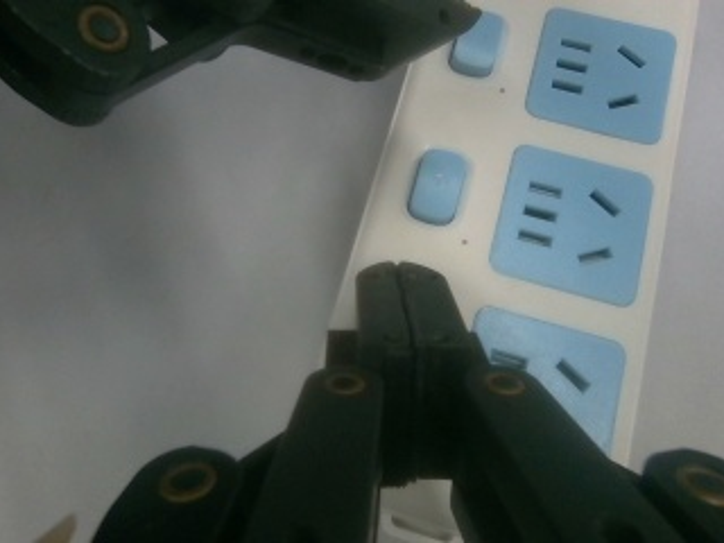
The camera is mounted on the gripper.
Q: How much length does the blue switch at (442, 173) have?
A: 2 cm
Q: How far should the jaws open to grab the blue switch at (442, 173)?
A: 1 cm
Q: If I'm looking through this camera, how far away is the blue switch at (442, 173)?
1) 12 cm
2) 18 cm
3) 27 cm
4) 40 cm
A: 1
